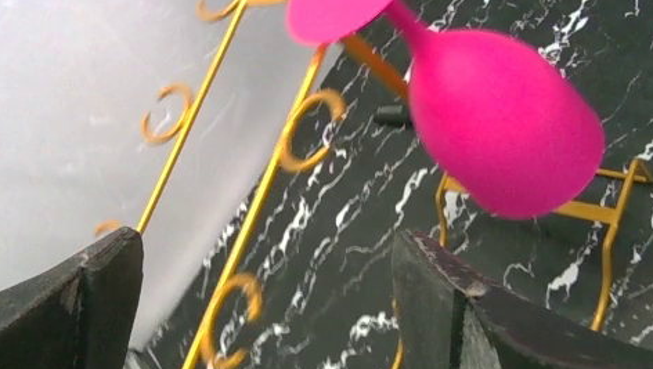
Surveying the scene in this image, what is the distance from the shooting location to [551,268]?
502 millimetres

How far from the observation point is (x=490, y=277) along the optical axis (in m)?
0.530

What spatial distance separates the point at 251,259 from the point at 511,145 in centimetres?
47.0

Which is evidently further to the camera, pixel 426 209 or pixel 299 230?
pixel 299 230

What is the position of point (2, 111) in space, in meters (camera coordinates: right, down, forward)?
(-0.319, -0.072, 0.569)

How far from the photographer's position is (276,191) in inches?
28.74

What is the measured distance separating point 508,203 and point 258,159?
1.601 feet

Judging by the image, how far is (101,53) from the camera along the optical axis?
60.6 cm

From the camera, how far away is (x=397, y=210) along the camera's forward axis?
2.013 ft

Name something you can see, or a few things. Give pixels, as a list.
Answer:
- wine glass (500, 120)

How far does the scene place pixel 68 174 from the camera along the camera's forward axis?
636mm

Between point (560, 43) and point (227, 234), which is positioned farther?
point (227, 234)

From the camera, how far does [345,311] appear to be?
604 mm

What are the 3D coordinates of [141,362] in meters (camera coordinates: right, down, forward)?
(-0.235, 0.227, 0.754)

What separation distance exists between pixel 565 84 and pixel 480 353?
258mm

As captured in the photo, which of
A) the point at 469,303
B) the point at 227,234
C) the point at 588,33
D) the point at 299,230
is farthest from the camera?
the point at 227,234

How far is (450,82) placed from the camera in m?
0.285

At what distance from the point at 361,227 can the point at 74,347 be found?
21.22 inches
